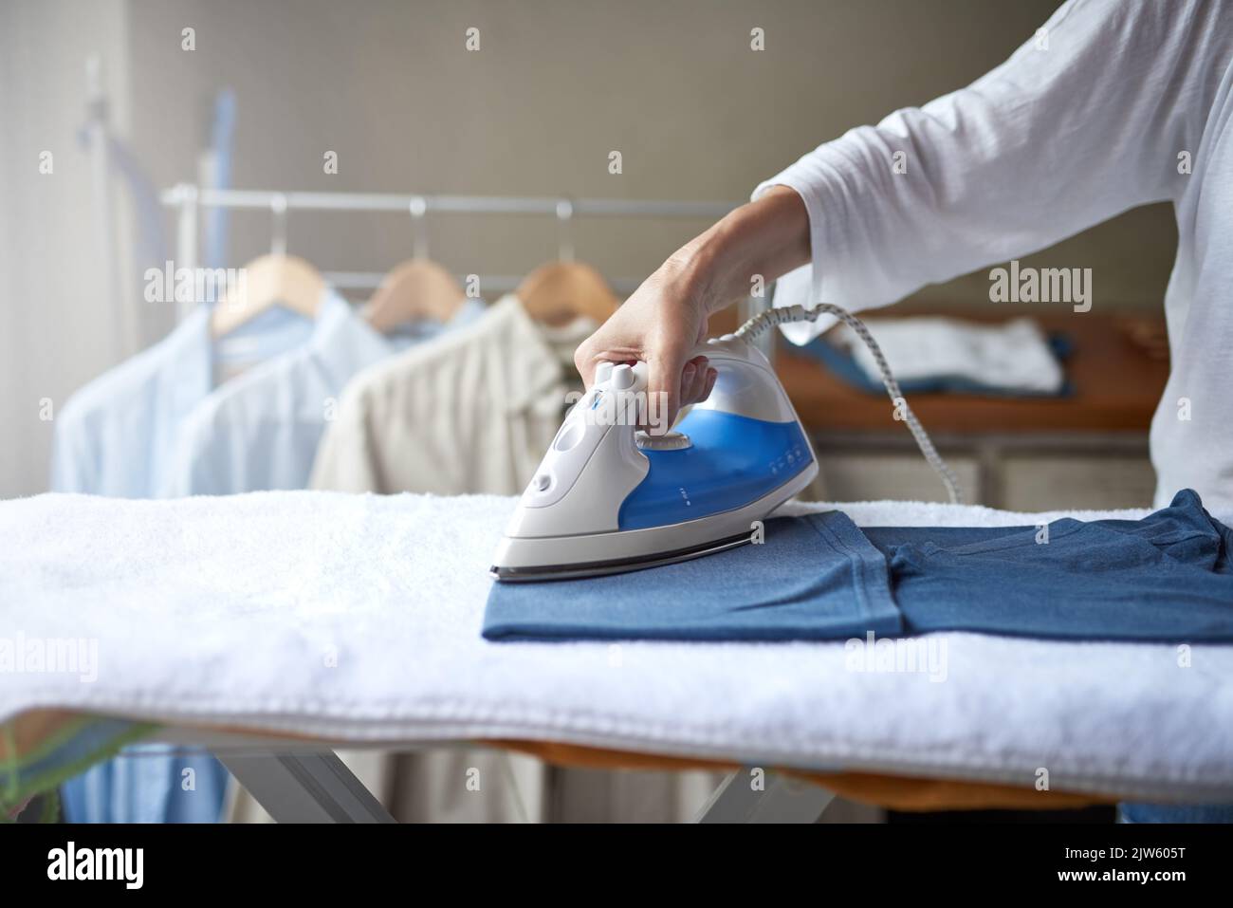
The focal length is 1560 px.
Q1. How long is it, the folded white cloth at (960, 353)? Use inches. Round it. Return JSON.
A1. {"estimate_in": 14}

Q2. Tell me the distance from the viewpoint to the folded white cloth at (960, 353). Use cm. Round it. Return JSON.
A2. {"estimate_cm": 246}

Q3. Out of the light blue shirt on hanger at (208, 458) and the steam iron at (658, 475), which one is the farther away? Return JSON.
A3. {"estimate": "light blue shirt on hanger"}

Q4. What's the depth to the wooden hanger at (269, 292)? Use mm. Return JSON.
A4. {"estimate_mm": 2143}

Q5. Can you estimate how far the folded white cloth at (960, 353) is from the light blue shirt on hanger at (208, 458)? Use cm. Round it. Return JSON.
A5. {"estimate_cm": 119}

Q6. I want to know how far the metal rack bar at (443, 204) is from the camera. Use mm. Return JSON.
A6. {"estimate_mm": 2146}

